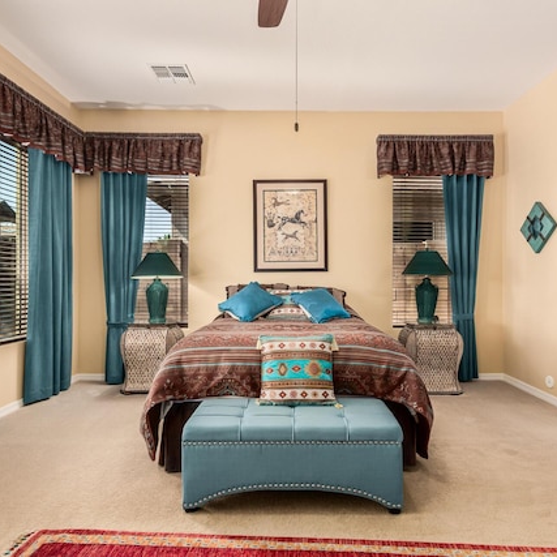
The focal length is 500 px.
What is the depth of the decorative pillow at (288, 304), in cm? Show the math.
Opposite edges: (265, 316), (308, 316)
Actual span ≈ 39.3 cm
Span in pixels = 308 − 265 = 43 px
Distance from the camera = focal length × actual span ÷ span in pixels = 500 × 39.3 ÷ 43 = 457.0 cm
